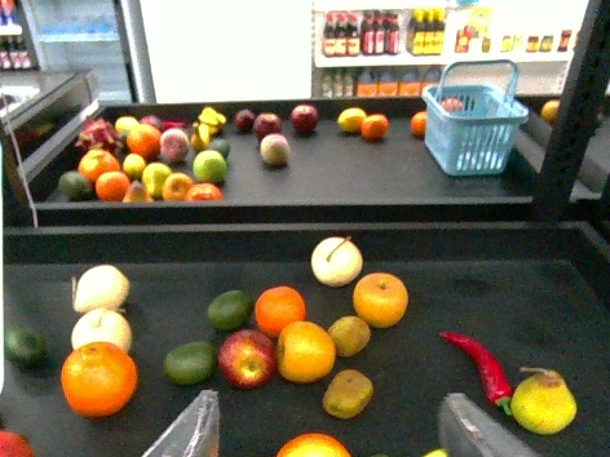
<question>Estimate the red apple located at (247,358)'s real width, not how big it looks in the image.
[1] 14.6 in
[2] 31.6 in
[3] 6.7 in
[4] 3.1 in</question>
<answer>4</answer>
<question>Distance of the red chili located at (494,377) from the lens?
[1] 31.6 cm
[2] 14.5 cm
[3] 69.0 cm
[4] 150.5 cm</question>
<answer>3</answer>
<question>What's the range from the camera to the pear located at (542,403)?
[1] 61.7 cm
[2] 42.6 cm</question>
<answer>1</answer>
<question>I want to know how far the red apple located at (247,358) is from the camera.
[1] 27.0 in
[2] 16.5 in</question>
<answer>1</answer>
